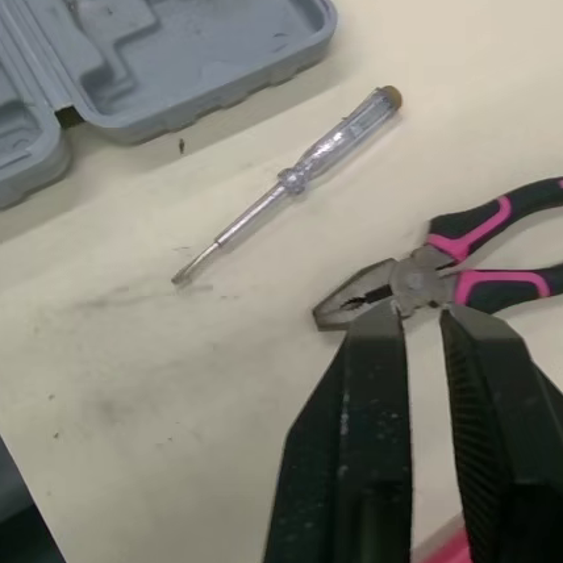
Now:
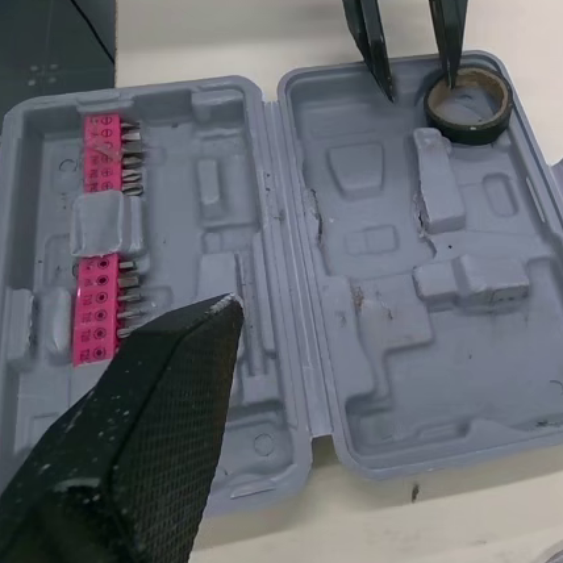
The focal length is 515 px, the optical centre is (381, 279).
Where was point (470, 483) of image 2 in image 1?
[228, 129]
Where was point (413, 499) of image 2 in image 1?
[182, 152]
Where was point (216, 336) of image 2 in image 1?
on the gripper
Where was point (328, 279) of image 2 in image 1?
out of view
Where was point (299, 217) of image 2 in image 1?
out of view
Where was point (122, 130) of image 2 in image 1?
out of view
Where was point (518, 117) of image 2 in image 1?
out of view
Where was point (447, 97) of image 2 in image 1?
out of view
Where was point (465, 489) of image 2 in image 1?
[225, 134]
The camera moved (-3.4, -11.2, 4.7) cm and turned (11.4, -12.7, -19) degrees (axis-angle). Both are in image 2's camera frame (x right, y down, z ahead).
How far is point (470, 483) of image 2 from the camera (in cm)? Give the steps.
In image 1: (228, 129)
Lens distortion: small
Corrected for the turn = (228, 129) rotated by (-11.4, 12.7, 19) degrees = (385, 217)
Parallax in y = 217 − 483 = -266 px
Pixels from centre = 217 − 279 = -62 px
Depth = (focal length × move down − pixels from centre × move ahead) / parallax = (515 × (-11.2) − (-62) × 4.7) / (-266) = (-5768 − (-291.4)) / (-266) = -5476.6 / (-266) = 20.6 cm
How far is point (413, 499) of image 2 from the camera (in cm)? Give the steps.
In image 1: (182, 152)
Lens distortion: small
Corrected for the turn = (182, 152) rotated by (-11.4, 12.7, 19) degrees = (339, 224)
Parallax in y = 224 − 499 = -275 px
Pixels from centre = 224 − 279 = -55 px
Depth = (focal length × move down − pixels from centre × move ahead) / parallax = (515 × (-11.2) − (-55) × 4.7) / (-275) = (-5768 − (-258.5)) / (-275) = -5509.5 / (-275) = 20.0 cm
